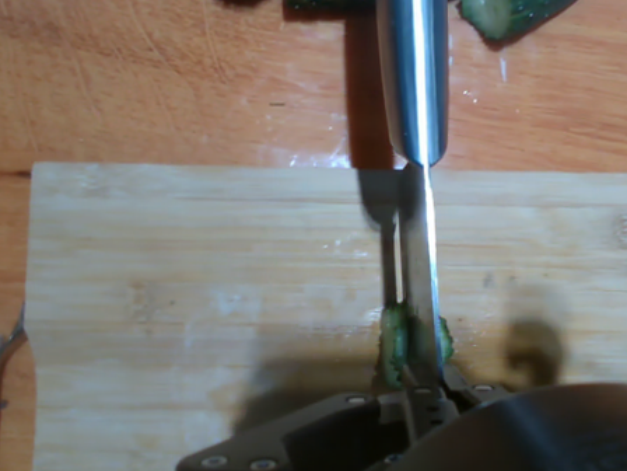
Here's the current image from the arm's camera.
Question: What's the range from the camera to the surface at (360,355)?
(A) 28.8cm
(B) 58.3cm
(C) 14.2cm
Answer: A

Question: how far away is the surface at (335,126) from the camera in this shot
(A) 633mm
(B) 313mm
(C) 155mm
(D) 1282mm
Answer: B

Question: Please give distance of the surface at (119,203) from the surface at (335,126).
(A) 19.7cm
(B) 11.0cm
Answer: B

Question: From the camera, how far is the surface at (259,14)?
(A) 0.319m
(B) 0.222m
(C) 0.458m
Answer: A

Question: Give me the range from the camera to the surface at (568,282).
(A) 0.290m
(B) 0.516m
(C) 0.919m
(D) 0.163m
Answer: A

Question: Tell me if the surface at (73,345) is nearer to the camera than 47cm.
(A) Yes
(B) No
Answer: A

